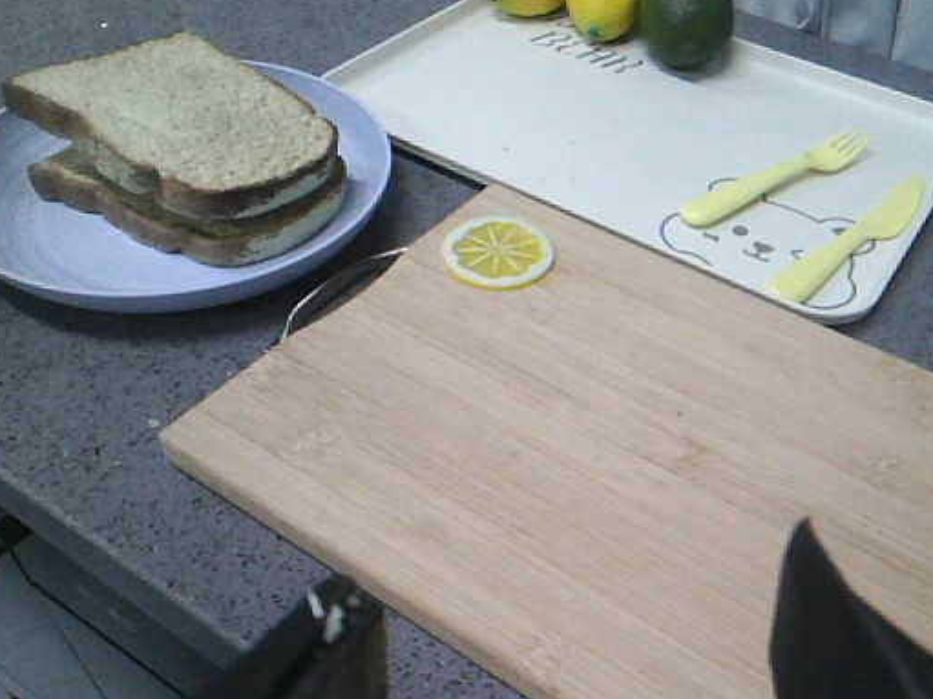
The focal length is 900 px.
With respect to the gripper tips, the lateral displacement of the bread near 185,126 is 192 mm to the left.
In the gripper frame, the vertical correction needed to align with the bread near 185,126 is 35 mm up.
The approach-axis offset between the TCP and the bread near 185,126 is 374 mm.
The cutting board near 566,469 sits 258 mm from the gripper's fingertips.
